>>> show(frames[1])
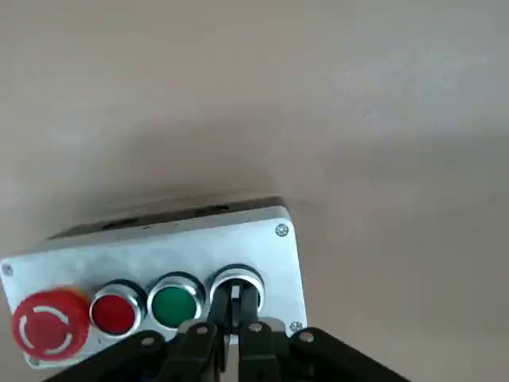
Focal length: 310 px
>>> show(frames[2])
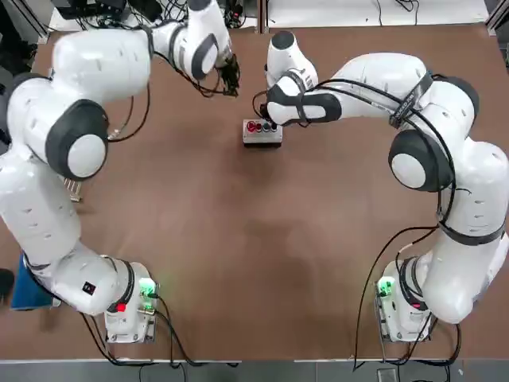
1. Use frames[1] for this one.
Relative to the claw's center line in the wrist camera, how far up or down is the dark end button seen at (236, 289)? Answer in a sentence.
Go 0.007 meters up.
